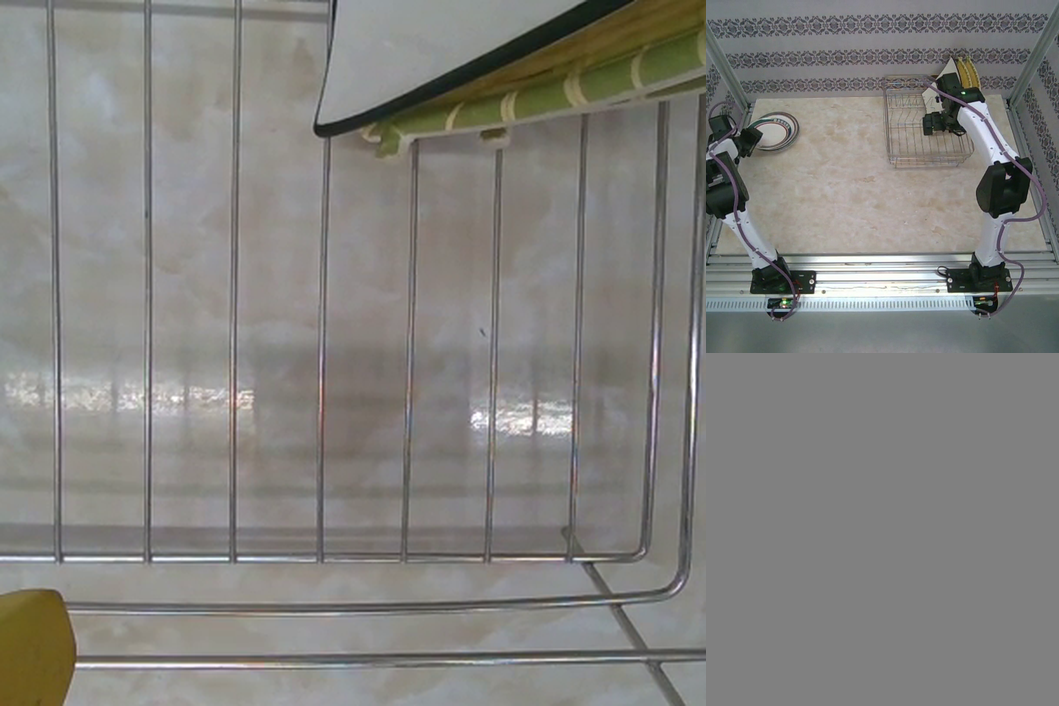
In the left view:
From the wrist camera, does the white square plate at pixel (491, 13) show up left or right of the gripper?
My answer: right.
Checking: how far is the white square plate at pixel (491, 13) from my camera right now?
About 15.7 centimetres.
